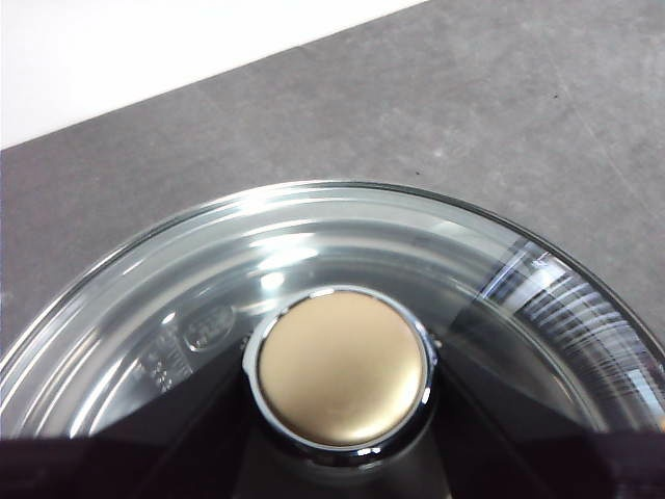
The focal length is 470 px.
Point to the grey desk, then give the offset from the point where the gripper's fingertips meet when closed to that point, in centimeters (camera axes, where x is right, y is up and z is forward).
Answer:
(468, 115), offset (14.4, 17.8, 40.1)

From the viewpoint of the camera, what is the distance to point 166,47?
55.1 centimetres

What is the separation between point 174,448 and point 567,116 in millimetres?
563

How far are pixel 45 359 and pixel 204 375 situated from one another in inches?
3.38

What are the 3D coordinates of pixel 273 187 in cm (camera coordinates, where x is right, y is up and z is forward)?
(-2.8, 2.6, 19.7)

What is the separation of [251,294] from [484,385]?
0.107 m

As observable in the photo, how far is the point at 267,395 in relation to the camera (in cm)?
9.4

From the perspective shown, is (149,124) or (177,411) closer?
(177,411)

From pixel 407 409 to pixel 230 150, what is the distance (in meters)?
0.450

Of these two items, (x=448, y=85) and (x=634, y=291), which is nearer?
(x=634, y=291)

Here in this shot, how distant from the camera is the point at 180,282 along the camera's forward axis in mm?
179

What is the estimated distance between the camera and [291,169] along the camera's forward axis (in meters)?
0.480

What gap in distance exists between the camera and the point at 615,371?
15.0 cm

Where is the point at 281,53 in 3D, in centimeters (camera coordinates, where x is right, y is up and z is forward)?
(-7.9, 26.2, 63.0)

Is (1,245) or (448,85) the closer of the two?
(1,245)

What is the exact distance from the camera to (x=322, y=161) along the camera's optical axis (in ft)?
1.600

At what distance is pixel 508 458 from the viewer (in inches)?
3.09

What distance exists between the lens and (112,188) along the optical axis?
1.524 feet
